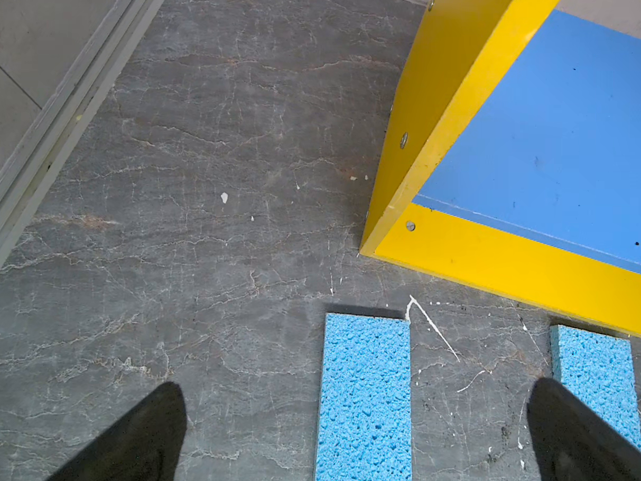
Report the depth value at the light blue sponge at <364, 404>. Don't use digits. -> Thirty centimetres
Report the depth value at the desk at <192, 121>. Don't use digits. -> Thirty-eight centimetres
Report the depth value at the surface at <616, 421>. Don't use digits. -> Thirty-one centimetres
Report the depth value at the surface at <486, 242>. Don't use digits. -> Thirty-five centimetres
